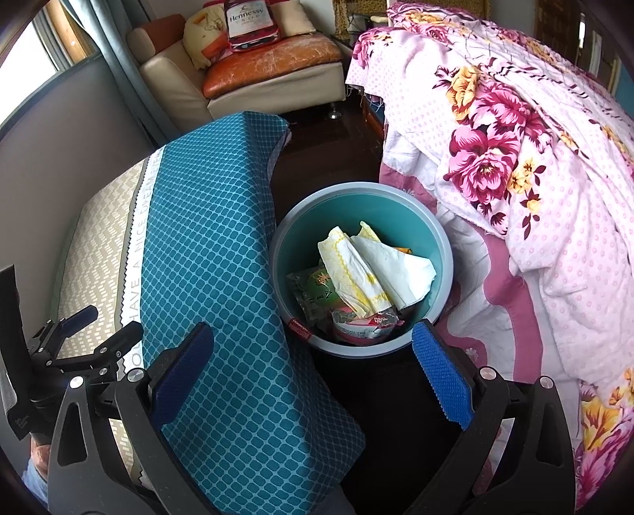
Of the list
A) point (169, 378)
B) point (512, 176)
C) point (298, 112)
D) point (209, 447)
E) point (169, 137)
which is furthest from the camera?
point (298, 112)

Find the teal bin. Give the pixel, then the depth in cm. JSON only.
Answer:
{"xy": [444, 253], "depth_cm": 27.2}

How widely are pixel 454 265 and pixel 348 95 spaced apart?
1231mm

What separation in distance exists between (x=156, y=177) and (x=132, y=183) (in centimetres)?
9.2

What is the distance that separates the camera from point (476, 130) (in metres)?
0.234

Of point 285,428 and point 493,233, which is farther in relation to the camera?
point 493,233

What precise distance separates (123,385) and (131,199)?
1.492ft

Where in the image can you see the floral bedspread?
(515,158)

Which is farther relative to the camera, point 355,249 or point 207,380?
point 355,249

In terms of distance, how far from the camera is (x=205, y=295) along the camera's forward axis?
246mm

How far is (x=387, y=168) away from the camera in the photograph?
1.649 ft

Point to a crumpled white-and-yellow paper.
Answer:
(376, 267)

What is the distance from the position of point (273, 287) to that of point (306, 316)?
9.9 centimetres

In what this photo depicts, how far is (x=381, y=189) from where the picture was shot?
0.331m

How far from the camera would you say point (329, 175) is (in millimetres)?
1030

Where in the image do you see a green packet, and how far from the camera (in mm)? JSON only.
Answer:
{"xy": [317, 289], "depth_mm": 326}

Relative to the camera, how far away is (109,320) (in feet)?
0.843

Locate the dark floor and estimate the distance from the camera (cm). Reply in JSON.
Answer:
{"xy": [325, 151], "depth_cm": 110.0}

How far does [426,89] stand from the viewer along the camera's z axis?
30.0 centimetres

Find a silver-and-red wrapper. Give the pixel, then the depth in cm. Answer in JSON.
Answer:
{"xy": [364, 324], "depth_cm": 28.5}

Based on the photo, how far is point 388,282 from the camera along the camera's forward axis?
0.339 m

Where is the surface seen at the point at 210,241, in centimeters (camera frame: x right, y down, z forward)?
(-12.6, -1.8, 28.0)

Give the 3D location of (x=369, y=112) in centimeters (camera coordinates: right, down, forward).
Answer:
(21.8, -54.8, 80.0)
